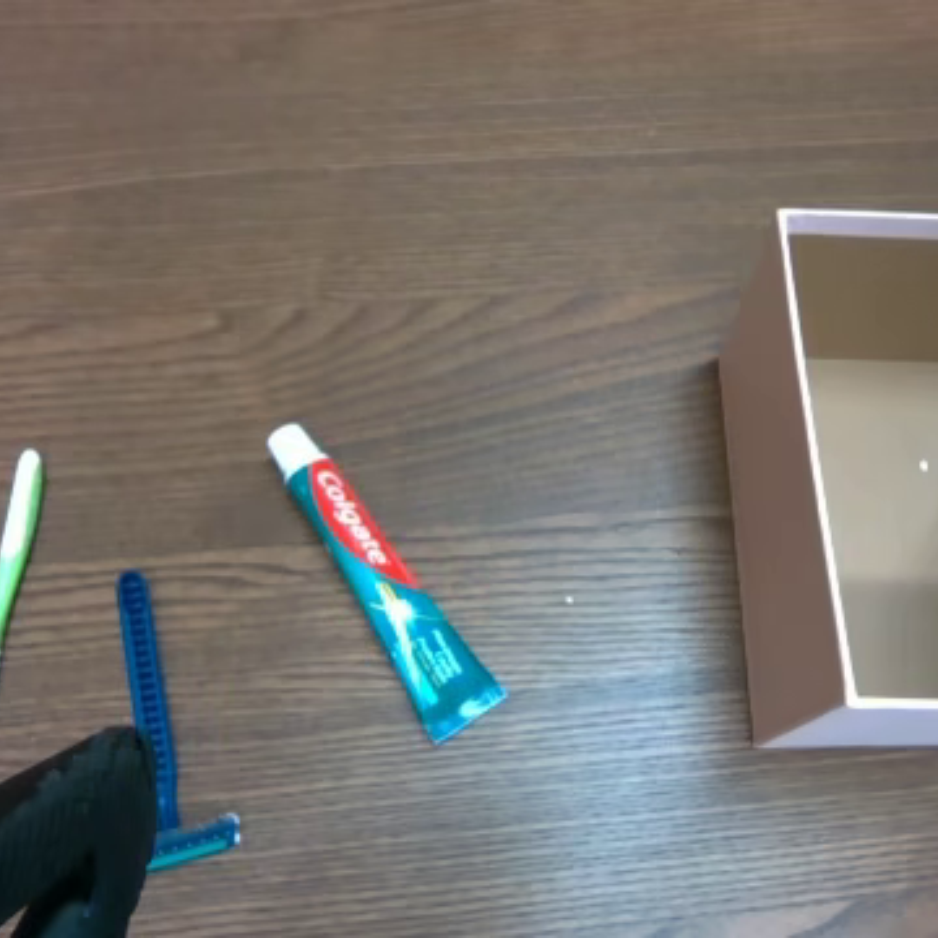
### Quick check: fingertips to the toothpaste tube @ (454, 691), along the approach axis, how far in m? Round it.
approximately 0.18 metres

### Is the toothpaste tube leftwards compared to the claw?
yep

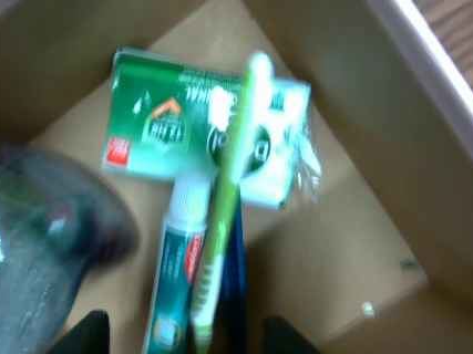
### Quick check: fingertips to the green packet, along the approach axis, how far in m? Round it.
approximately 0.09 metres

### Is the green toothbrush leftwards compared to the claw?
nope

